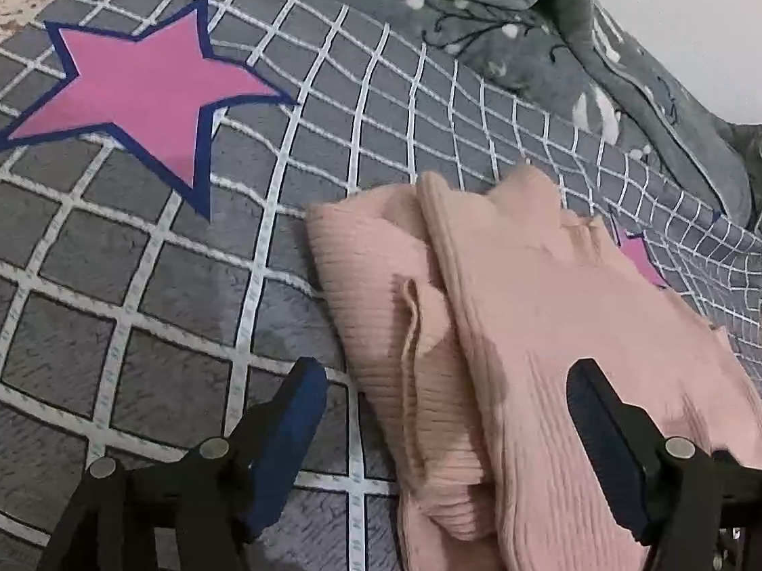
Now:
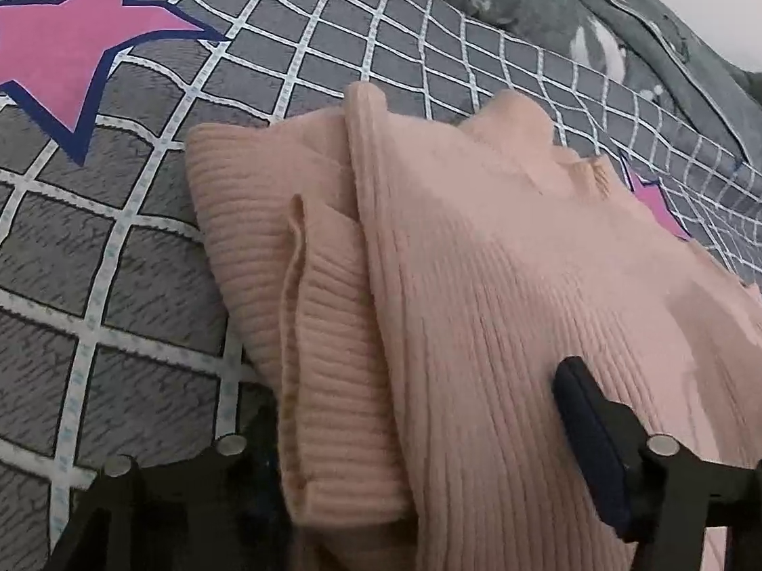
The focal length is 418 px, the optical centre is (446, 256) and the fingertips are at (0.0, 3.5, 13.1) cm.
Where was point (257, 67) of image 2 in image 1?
[327, 134]
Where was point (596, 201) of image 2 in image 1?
[592, 260]
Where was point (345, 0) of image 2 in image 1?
[388, 68]
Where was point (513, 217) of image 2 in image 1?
[537, 280]
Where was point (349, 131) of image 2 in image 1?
[427, 213]
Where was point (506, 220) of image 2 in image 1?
[534, 284]
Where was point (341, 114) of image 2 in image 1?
[412, 194]
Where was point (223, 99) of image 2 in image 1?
[308, 166]
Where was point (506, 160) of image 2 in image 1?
[526, 229]
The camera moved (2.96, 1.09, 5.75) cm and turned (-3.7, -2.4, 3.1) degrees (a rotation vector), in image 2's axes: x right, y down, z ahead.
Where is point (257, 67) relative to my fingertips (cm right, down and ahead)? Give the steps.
In image 1: (327, 134)
Lens distortion: too large to triangulate
Depth ≈ 18.3 cm
Right of the camera ≈ -9.8 cm
Down from the camera ≈ -9.7 cm
From the fingertips = (right, down, depth) - fingertips = (-9.8, -9.7, 18.3) - (0.0, 3.5, 13.1) = (-9.8, -13.2, 5.2) cm
Would the fingertips close on that exact spot? no
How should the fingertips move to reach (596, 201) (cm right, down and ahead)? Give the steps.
In image 1: (592, 260)
Lens distortion: too large to triangulate
Depth ≈ 25.6 cm
Right of the camera ≈ 9.7 cm
Down from the camera ≈ -3.6 cm
From the fingertips = (right, down, depth) - fingertips = (9.7, -3.6, 25.6) - (0.0, 3.5, 13.1) = (9.7, -7.1, 12.5) cm
Would the fingertips close on that exact spot? no
